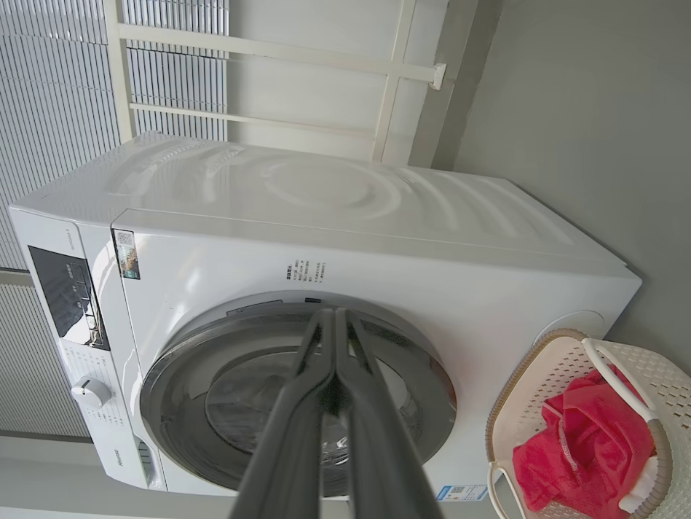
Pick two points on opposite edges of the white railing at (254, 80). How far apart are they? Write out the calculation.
True size ≈ 93.4 cm
Opposite edges: (113, 80), (442, 80)
Apparent size = 442 − 113 = 329 px
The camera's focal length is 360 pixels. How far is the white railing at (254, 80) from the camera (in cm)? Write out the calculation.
Depth = focal length × true size / apparent size = 360 × 93.4 / 329 = 102.2 cm
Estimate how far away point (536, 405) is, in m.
0.53
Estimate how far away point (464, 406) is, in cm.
55.6
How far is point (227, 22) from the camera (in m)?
1.00
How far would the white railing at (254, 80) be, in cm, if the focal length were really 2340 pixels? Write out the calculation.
Depth = focal length × true size / apparent size = 2340 × 93.4 / 329 = 664.3 cm
